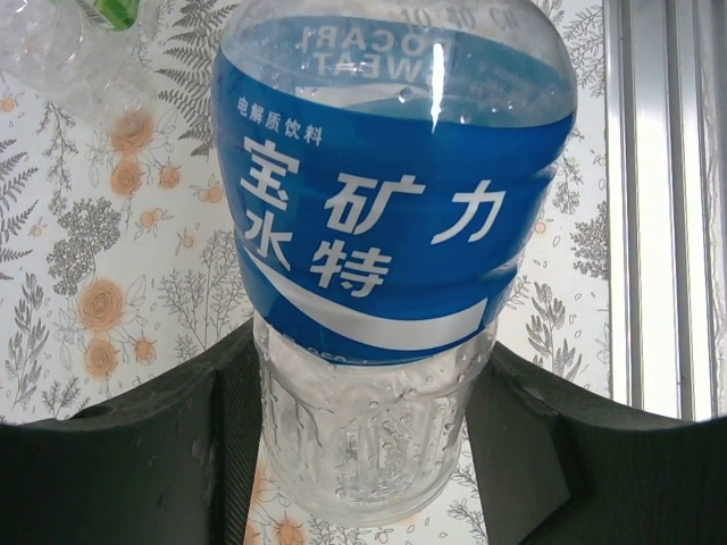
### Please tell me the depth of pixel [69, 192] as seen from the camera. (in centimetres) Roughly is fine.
37 cm

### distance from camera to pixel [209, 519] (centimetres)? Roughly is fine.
9 cm

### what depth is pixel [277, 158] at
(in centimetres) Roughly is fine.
6 cm

